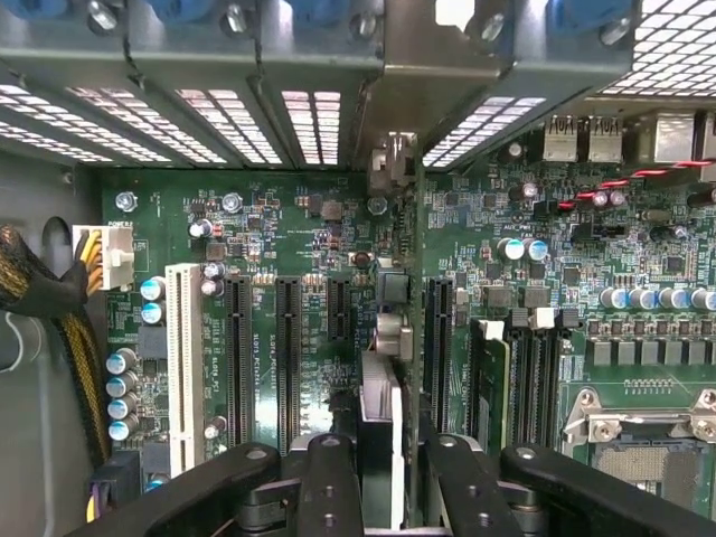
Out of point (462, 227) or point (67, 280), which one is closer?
point (67, 280)

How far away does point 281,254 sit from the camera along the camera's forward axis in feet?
0.59

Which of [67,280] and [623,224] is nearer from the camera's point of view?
[67,280]

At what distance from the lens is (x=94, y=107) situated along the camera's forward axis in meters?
0.10

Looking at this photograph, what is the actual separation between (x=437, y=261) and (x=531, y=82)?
0.11 meters

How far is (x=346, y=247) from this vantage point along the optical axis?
7.12 inches

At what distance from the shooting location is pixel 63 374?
0.16 metres

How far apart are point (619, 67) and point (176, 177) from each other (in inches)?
6.07

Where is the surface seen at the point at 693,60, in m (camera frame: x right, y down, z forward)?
(0.089, -0.056, 0.115)

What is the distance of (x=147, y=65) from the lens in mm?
72

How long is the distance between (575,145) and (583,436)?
124 mm

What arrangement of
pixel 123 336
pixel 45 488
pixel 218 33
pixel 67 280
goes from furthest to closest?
pixel 123 336
pixel 45 488
pixel 67 280
pixel 218 33

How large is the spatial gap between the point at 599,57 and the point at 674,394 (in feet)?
0.59

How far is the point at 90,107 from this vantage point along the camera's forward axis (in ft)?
0.31

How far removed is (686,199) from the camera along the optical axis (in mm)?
186

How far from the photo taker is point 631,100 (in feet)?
0.48

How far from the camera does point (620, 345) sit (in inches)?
7.20

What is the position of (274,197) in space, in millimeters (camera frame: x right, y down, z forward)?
(-33, -31, 178)

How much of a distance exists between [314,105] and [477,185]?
0.10 metres

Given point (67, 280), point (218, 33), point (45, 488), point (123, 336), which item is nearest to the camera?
point (218, 33)

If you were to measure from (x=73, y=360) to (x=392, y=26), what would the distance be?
0.531 ft

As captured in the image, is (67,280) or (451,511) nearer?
(451,511)

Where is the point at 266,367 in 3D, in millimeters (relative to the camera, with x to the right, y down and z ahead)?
(-37, 39, 182)
